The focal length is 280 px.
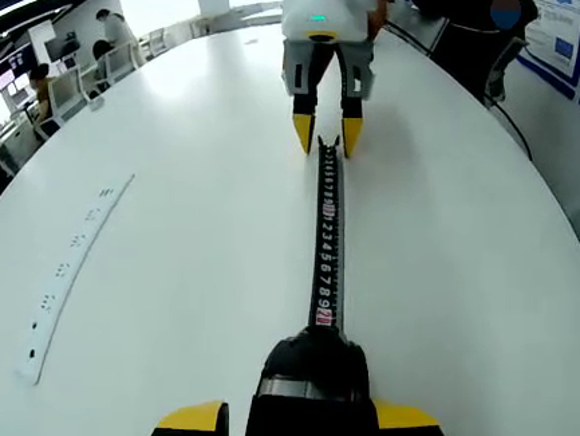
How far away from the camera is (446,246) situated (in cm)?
22.2

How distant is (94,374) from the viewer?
0.559ft

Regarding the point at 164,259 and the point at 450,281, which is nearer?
the point at 450,281

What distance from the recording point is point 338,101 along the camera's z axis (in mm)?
444

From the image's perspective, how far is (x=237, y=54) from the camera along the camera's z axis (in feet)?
2.721

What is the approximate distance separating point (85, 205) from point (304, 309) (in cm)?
35.3

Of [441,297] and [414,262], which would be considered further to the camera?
[414,262]

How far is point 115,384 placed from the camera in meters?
0.165

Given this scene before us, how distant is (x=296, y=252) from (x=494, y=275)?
176 millimetres

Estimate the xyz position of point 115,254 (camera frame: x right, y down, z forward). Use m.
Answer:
(-0.186, 0.031, 0.261)

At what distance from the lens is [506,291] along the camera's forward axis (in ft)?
0.599

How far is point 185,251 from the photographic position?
250mm

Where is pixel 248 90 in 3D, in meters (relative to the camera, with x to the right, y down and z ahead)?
(-0.085, -0.257, 0.527)

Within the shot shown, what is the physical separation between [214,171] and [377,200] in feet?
0.622

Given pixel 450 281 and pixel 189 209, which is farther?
pixel 189 209

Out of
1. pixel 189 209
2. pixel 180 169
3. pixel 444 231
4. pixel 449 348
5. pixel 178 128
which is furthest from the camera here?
pixel 178 128

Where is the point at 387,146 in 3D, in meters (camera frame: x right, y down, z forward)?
(0.119, -0.092, 0.334)

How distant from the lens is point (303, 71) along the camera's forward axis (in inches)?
10.63

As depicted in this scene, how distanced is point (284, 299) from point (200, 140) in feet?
0.956

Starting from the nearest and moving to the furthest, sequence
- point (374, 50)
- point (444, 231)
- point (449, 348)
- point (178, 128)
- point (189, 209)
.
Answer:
1. point (449, 348)
2. point (444, 231)
3. point (189, 209)
4. point (178, 128)
5. point (374, 50)

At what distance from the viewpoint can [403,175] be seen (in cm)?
29.3

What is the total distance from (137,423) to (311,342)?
0.536 feet

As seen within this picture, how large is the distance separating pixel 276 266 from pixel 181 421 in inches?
6.24
